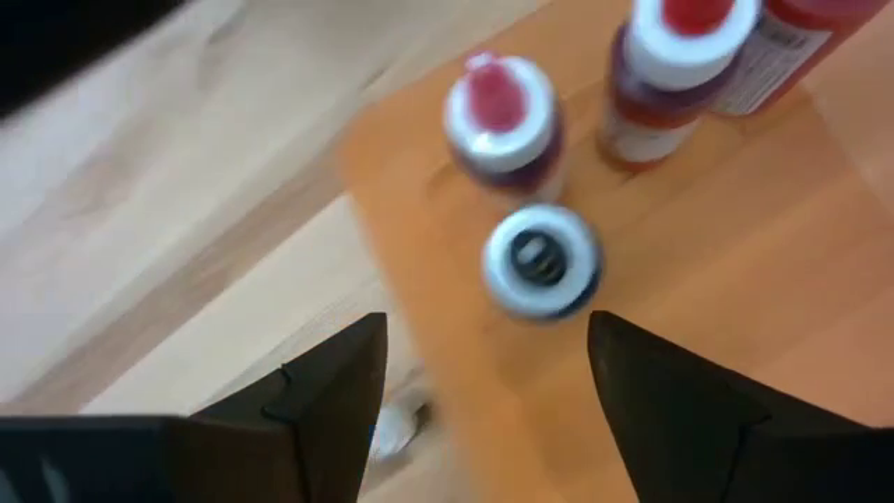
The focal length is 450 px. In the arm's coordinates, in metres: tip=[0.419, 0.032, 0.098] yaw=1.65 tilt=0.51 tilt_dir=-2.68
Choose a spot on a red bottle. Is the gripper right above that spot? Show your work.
Red bottle: at (805, 27)
Where the gripper would land: (518, 323)
Offset right in the picture ≈ 0.087 m
Offset up in the picture ≈ 0.083 m
Picture right, in the arm's axes = (cos(yaw), sin(yaw)) = (cos(1.65), sin(1.65)) = (-0.079, 0.997)
Picture up, in the arm's axes = (-sin(yaw), cos(yaw)) = (-0.997, -0.079)
Move = offset right × picture right + offset up × picture up = 0.087 × (-0.079, 0.997) + 0.083 × (-0.997, -0.079) = (-0.090, 0.080) m
Goal = tip + move = (0.419, 0.032) + (-0.090, 0.080) = (0.329, 0.112) m
Length of the move = √((-0.090)² + 0.080²) = 0.120 m
Lined up (within 0.02 m)? 0.120 ≥ 0.02, so no
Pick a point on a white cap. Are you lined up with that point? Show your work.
White cap: at (675, 57)
Where the gripper would land: (518, 323)
Offset right in the picture ≈ 0.045 m
Offset up in the picture ≈ 0.066 m
Picture right, in the arm's axes = (cos(yaw), sin(yaw)) = (cos(1.65), sin(1.65)) = (-0.079, 0.997)
Picture up, in the arm's axes = (-sin(yaw), cos(yaw)) = (-0.997, -0.079)
Move = offset right × picture right + offset up × picture up = 0.045 × (-0.079, 0.997) + 0.066 × (-0.997, -0.079) = (-0.069, 0.040) m
Goal = tip + move = (0.419, 0.032) + (-0.069, 0.040) = (0.350, 0.072) m
Length of the move = √((-0.069)² + 0.040²) = 0.080 m
Lined up (within 0.02 m)? 0.080 ≥ 0.02, so no
